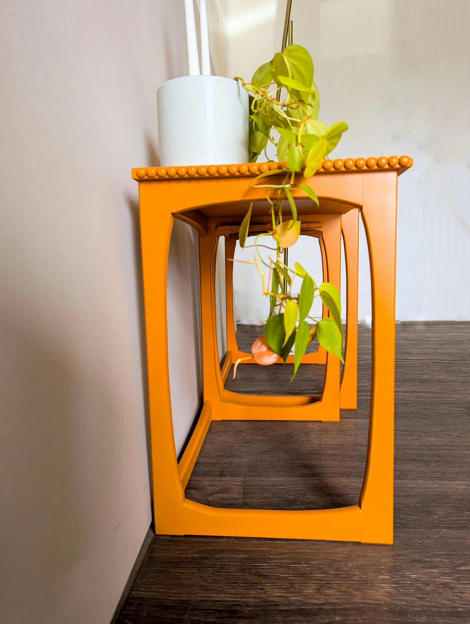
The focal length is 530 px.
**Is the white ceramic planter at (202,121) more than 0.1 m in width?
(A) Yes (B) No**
A

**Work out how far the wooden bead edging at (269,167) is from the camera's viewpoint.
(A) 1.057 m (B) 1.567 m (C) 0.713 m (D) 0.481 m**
C

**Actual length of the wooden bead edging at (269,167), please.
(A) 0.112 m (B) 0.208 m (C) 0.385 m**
C

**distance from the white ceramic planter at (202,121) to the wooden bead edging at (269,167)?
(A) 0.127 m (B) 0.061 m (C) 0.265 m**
A

